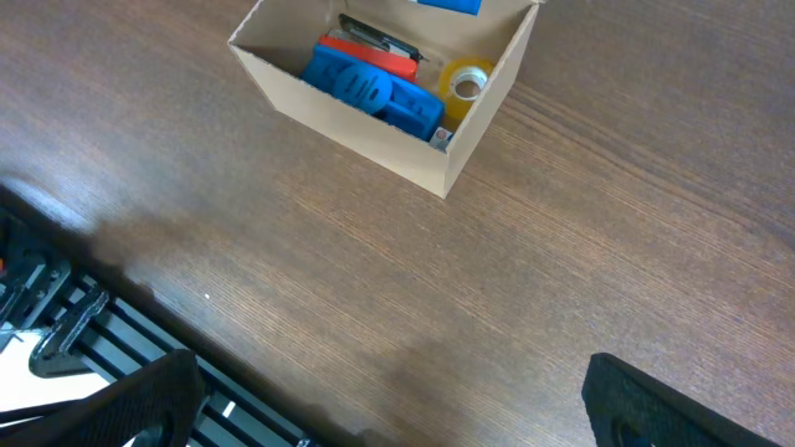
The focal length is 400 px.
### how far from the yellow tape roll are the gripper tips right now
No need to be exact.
Roughly 13 inches.

